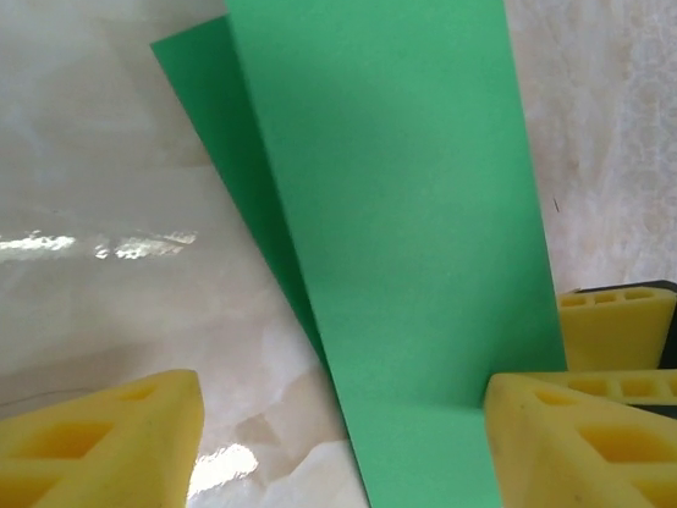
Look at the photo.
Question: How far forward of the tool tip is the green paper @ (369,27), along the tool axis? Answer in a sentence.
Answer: The approach depth from the fingertips to the green paper @ (369,27) is about 3.1 cm.

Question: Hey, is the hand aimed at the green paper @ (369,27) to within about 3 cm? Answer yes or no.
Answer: no

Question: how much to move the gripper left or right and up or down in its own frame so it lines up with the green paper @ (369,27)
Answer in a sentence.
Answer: To center the green paper @ (369,27) on the tool axis, the gripper moves 0.4 cm right and 6.5 cm up.

